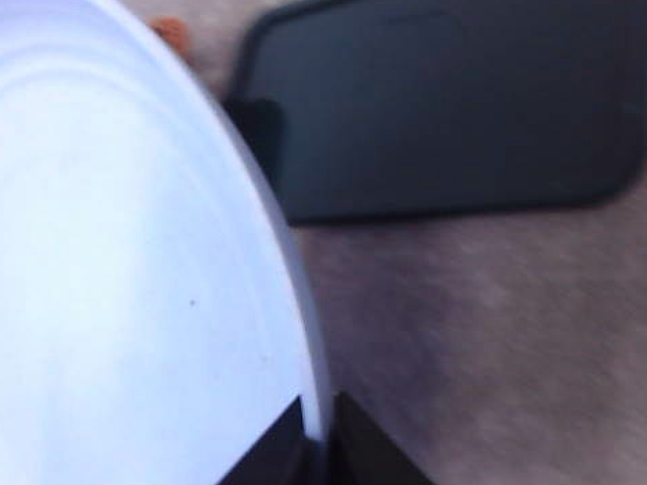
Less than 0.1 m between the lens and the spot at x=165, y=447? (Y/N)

N

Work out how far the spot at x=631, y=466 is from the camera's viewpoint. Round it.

0.21 m

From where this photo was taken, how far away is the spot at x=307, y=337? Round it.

0.10 m

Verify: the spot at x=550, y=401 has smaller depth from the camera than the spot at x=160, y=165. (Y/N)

N

